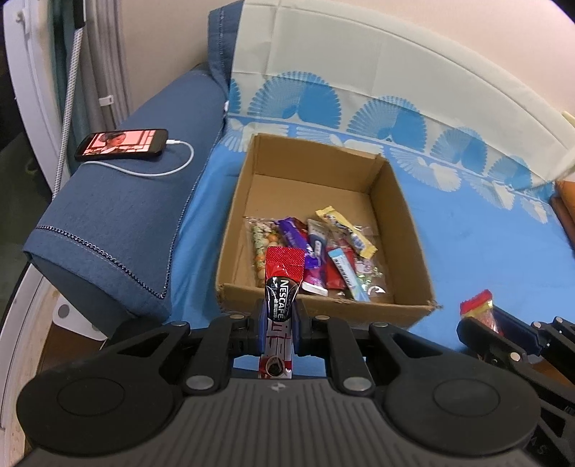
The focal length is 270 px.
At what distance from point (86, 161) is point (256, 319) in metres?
0.411

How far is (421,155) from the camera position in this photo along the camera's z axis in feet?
2.531

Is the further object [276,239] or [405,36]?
[405,36]

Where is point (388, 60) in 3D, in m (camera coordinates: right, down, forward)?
(0.310, -0.516, 0.596)

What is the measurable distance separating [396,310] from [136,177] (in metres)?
0.400

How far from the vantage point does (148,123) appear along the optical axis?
0.434m

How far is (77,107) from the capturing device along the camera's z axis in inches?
22.70

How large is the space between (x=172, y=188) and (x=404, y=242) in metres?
0.387

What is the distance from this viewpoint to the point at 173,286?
40.2cm

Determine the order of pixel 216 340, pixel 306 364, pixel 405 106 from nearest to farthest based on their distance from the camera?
pixel 216 340 < pixel 306 364 < pixel 405 106

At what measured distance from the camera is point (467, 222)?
0.613 metres

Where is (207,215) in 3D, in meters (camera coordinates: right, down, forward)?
(-0.146, -0.048, 0.514)

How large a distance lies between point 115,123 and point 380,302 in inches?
37.28

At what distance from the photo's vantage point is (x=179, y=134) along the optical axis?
0.450m

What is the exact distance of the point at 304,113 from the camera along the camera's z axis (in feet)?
2.382

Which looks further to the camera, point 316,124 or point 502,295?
point 316,124

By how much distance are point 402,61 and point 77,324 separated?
1.338m

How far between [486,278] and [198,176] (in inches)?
27.78

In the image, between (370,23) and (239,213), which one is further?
(370,23)

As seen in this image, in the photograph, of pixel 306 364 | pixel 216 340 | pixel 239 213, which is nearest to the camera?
pixel 216 340

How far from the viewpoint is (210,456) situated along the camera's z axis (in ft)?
0.117

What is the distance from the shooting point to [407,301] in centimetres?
36.4

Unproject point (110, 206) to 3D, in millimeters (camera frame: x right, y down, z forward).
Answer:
(-228, -45, 303)
